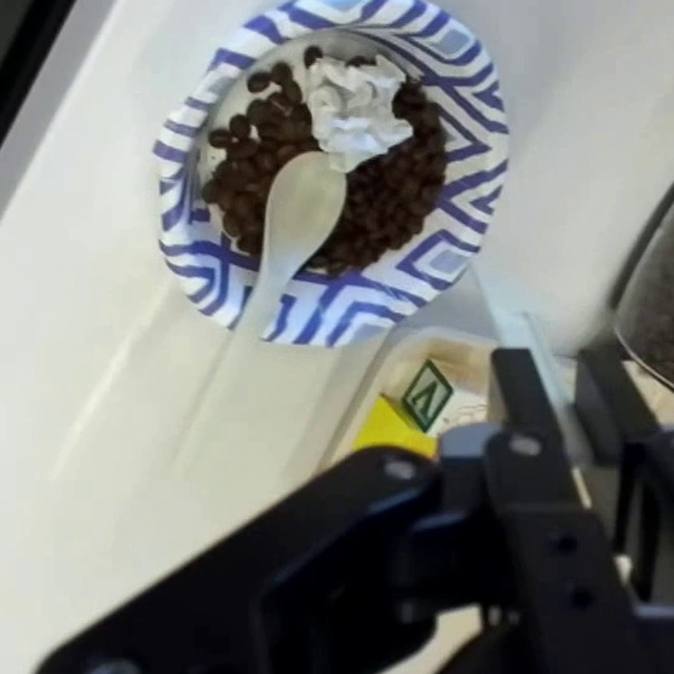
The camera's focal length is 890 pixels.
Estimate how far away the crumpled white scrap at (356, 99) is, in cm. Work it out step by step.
Real span ≈ 3.7 cm
Endpoints: (347, 62), (372, 157)
Span in the image = √((372 - 347)² + (157 - 62)²) = 98 px
Distance from the camera = focal length × real span / span in the image = 890 × 3.7 / 98 = 33.6 cm
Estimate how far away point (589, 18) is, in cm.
40.7
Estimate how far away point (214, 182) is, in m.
0.356
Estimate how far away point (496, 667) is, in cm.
8.8
